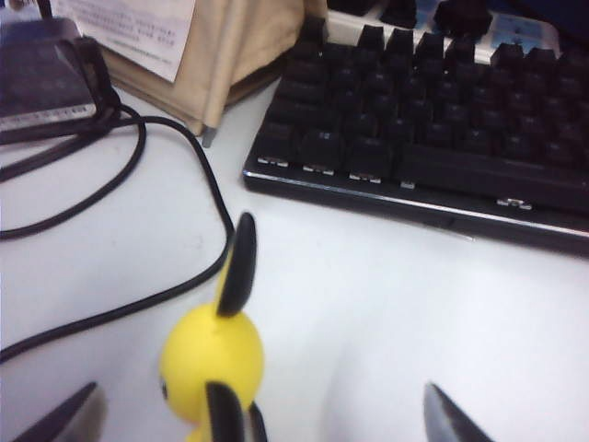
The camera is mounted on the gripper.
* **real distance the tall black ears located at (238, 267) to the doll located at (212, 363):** 2.5 cm
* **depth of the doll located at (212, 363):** 10.8 cm
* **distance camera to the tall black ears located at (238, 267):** 11.0 cm
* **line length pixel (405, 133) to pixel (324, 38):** 10.2 cm
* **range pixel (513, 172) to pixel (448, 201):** 3.0 cm
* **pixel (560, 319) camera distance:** 18.3 cm
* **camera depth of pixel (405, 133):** 20.7 cm
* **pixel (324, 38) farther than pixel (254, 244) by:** 15.3 cm
